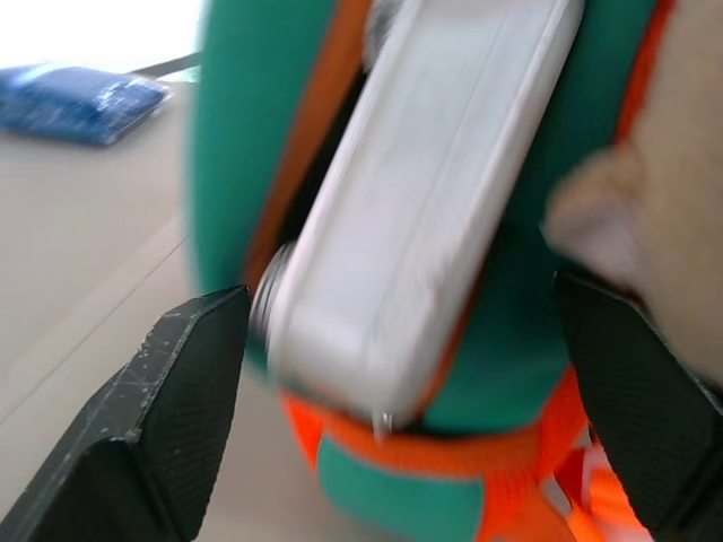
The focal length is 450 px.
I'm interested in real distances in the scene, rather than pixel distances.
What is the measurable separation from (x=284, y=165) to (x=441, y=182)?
0.034 meters

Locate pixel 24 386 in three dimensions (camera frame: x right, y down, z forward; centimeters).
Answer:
(-18.3, 6.2, 23.7)

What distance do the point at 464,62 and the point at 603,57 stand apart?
0.92 inches

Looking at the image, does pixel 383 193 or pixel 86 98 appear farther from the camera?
pixel 86 98

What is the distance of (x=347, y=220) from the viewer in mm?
83

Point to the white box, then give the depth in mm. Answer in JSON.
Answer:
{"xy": [417, 191], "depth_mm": 79}

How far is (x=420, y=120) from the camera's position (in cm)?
7.9

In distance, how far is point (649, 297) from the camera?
0.238 feet

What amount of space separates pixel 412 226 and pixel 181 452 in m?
0.052

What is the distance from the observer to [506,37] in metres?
0.076

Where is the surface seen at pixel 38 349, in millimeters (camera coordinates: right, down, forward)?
(-190, 45, 259)

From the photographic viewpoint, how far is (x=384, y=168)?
0.081 metres

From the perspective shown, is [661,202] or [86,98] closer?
[661,202]

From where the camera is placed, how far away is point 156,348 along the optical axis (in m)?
0.067

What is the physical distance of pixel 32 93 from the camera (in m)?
0.471

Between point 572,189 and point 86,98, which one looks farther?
point 86,98

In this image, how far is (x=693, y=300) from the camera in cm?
6.8
